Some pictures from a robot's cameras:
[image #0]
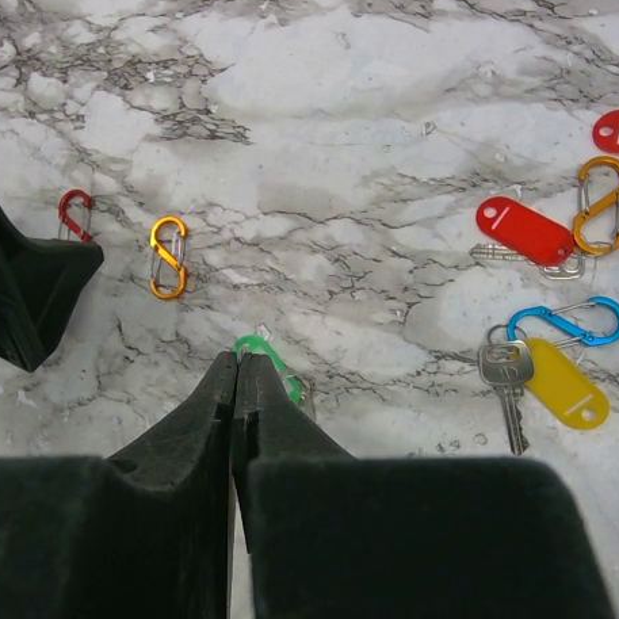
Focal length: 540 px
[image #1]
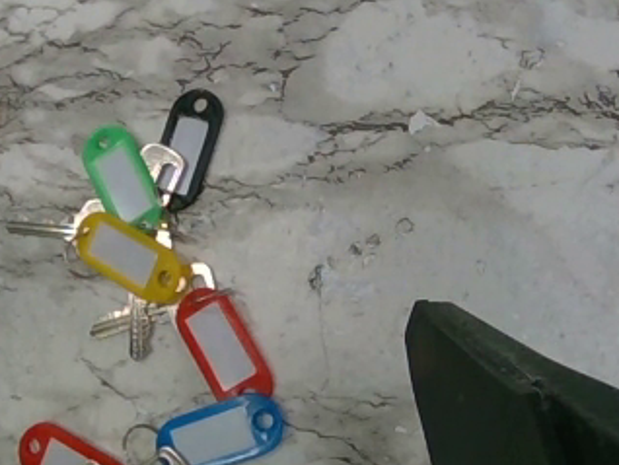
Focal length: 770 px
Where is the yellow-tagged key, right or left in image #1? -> left
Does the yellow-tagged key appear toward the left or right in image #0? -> right
